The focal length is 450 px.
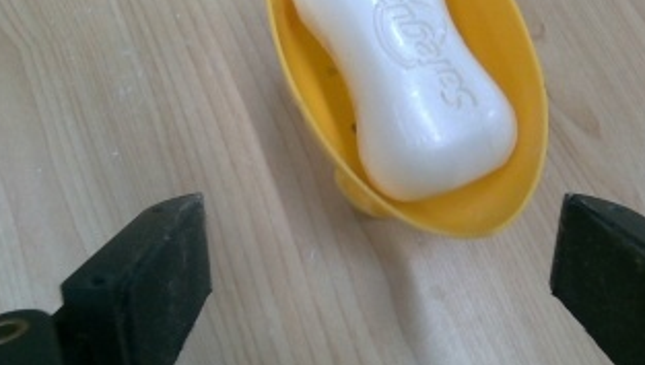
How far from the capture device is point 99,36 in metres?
0.196

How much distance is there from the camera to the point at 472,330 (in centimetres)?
16.7

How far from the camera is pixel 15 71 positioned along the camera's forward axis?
0.192m

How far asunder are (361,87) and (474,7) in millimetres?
48

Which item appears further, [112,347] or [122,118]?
[122,118]

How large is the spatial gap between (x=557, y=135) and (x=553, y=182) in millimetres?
21

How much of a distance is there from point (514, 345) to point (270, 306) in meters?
0.094

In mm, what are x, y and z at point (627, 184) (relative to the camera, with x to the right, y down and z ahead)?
(129, 1, 181)

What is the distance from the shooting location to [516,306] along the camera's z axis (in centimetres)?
16.9

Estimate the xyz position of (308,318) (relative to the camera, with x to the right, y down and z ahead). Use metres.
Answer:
(-0.005, 0.051, 0.168)

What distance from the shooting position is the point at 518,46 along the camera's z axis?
0.137 meters

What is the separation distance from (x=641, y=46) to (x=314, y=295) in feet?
0.605

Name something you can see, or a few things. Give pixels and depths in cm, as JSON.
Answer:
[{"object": "white soap bar", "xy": [402, 71], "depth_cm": 13.1}, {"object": "orange-yellow soap dish", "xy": [503, 73], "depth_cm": 13.9}]

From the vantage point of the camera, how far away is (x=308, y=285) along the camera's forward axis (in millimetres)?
171

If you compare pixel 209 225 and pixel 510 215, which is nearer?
pixel 510 215

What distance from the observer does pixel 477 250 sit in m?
0.174

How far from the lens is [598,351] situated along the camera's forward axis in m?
0.165

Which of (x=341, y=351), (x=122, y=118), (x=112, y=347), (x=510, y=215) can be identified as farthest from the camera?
(x=122, y=118)
